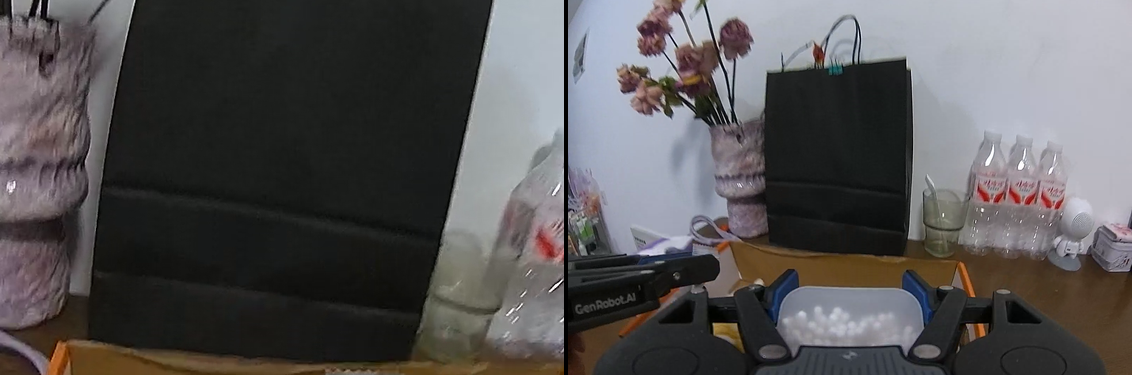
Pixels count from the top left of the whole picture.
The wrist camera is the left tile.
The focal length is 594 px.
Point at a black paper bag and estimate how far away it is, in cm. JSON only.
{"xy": [292, 156], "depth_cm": 41.7}
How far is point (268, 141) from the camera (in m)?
0.411
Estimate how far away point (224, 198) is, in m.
0.417
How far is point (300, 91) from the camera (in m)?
0.406
